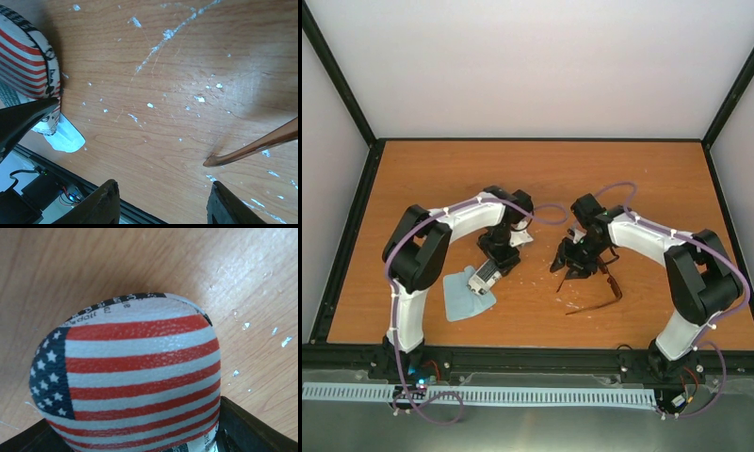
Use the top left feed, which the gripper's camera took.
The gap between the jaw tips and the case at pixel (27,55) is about 131 mm.
